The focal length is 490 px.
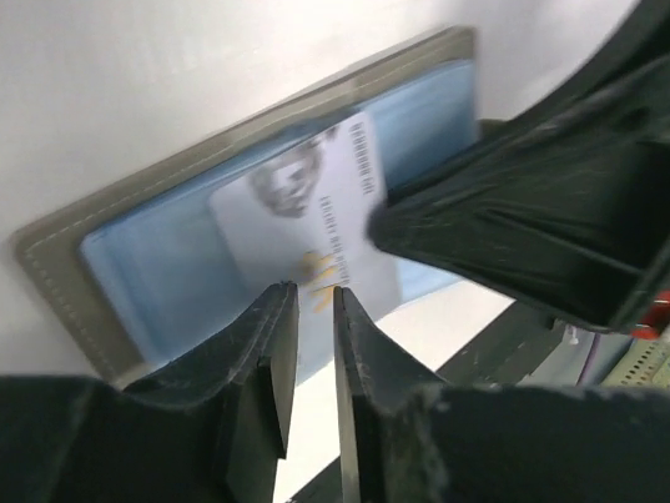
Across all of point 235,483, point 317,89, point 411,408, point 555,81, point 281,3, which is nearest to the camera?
point 411,408

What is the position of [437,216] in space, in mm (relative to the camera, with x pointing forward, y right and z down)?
(160, 33, -11)

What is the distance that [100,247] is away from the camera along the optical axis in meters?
0.114

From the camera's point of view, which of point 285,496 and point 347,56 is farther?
point 285,496

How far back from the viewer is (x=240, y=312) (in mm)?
149

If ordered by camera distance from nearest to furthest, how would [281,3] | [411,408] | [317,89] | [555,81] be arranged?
[411,408] < [281,3] < [317,89] < [555,81]

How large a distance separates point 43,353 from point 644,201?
0.564 feet

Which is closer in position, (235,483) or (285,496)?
(235,483)

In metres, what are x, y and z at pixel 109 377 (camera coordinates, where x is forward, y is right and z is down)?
(0.137, -0.064, 0.036)

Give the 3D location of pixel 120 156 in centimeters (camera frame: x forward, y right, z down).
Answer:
(11.3, -5.0, -2.2)

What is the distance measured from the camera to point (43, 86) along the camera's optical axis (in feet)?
0.315

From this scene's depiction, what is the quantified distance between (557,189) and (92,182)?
0.129m

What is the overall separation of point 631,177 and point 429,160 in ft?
0.213

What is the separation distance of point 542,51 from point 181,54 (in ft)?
0.559

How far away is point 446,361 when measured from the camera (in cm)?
30.6

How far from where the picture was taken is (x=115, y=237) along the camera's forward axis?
11.5 centimetres

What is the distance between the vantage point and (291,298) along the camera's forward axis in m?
0.131

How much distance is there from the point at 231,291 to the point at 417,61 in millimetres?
96

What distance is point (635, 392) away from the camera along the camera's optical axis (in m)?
0.034

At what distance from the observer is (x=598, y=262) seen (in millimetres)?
155

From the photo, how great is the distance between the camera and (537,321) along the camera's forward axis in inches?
15.50

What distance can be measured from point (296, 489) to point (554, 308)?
0.163 meters

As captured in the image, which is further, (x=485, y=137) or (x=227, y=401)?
(x=485, y=137)
